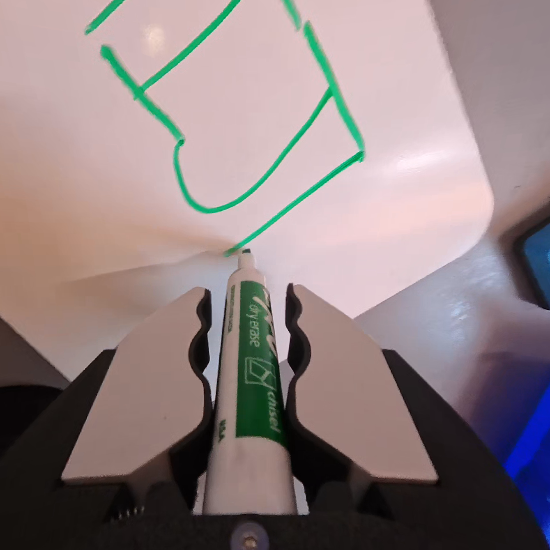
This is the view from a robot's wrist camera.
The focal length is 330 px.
Estimate the extra distance from the camera to pixel column 546, row 443 compared with pixel column 459, row 113. Roughly is fine.
Answer:
approx. 1 inch
Depth estimate for pixel column 132, row 100, please. Roughly is fine.
Answer:
approx. 5 inches
What's the depth to pixel column 387, row 76? Roughly is fine.
Answer:
approx. 6 inches
